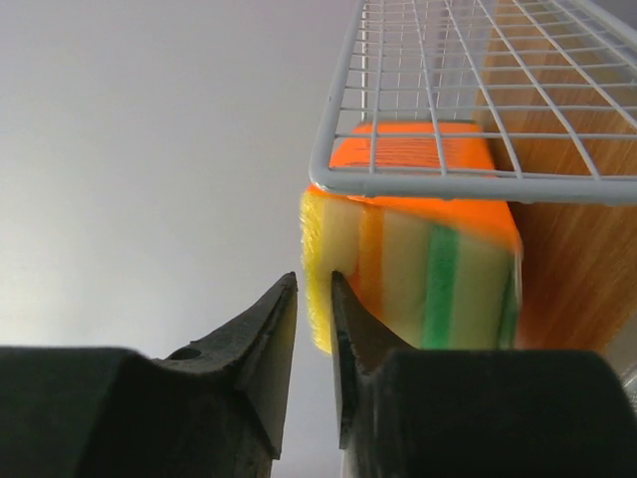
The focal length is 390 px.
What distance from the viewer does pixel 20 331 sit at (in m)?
0.531

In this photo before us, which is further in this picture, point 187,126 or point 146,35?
point 187,126

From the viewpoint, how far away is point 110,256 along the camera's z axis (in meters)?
0.451

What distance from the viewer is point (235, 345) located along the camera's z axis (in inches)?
3.26

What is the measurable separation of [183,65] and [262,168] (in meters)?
0.110

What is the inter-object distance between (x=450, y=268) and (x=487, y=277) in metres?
0.012

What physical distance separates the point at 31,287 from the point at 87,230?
0.436 feet

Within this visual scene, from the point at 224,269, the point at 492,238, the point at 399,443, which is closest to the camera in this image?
the point at 399,443

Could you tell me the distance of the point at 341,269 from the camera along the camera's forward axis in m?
0.141

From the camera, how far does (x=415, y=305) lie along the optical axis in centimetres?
13.8

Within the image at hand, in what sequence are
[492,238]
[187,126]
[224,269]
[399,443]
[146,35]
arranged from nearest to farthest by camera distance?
1. [399,443]
2. [492,238]
3. [146,35]
4. [187,126]
5. [224,269]

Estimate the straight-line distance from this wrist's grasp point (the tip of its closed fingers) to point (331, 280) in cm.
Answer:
0.9

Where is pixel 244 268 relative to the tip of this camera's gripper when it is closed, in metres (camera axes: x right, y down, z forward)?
(-0.087, 0.017, 0.291)

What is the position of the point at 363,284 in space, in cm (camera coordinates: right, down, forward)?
(1.3, 1.7, 14.1)

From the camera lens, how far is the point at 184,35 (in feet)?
1.011

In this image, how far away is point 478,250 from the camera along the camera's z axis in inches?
4.90

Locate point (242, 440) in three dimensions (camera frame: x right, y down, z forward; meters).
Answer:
(-0.014, 0.033, 0.063)

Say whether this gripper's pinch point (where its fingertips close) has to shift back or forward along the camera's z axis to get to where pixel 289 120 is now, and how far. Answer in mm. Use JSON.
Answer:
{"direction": "forward", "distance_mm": 197}

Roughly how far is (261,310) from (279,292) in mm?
17

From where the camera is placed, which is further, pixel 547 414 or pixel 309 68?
pixel 309 68

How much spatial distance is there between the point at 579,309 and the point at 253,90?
29.8 centimetres

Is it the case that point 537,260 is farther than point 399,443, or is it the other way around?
point 537,260

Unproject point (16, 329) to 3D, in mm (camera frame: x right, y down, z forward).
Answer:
(-425, 126, 530)

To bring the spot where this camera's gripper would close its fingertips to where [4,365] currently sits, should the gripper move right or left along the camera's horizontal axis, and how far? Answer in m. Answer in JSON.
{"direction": "left", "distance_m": 0.022}

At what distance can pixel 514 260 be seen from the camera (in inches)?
4.92

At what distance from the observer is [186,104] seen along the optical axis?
1.122 feet

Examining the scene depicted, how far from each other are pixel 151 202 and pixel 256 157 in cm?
12.9
